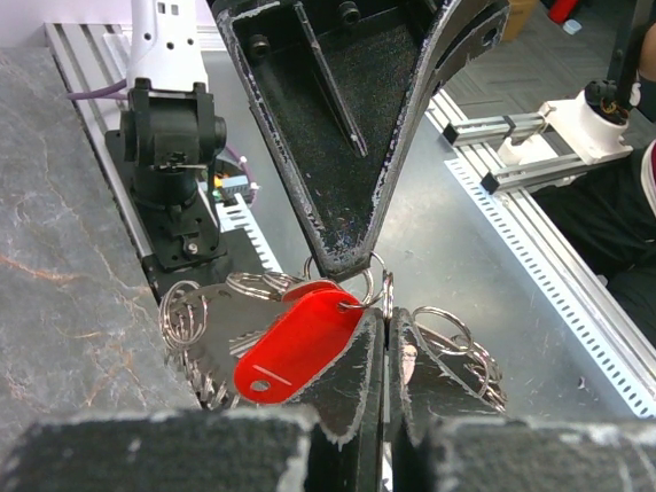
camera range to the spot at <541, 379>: 0.574 m
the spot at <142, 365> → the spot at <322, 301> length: 0.368 m
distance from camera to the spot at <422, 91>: 0.156 m
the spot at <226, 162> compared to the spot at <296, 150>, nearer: the spot at <296, 150>
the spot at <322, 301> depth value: 0.145 m
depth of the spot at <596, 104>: 0.840 m
